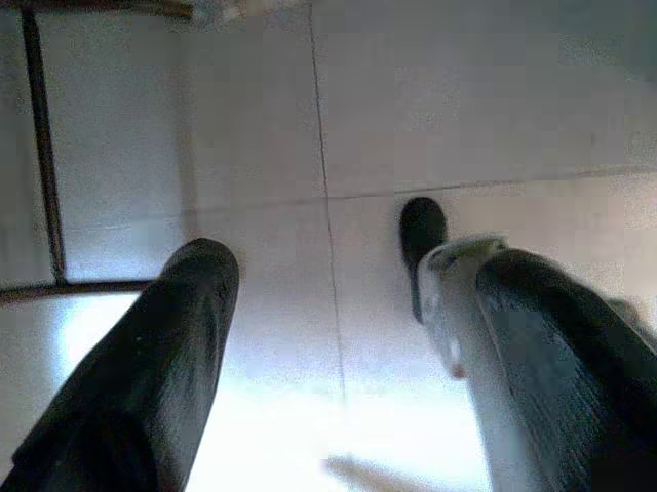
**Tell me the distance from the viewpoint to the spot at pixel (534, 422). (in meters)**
Its depth is about 0.077 meters.

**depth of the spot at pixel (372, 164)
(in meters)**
I'd say 0.656 meters.

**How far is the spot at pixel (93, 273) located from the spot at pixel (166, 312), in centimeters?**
I get 76.7 centimeters.

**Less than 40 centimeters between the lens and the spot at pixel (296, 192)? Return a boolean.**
false

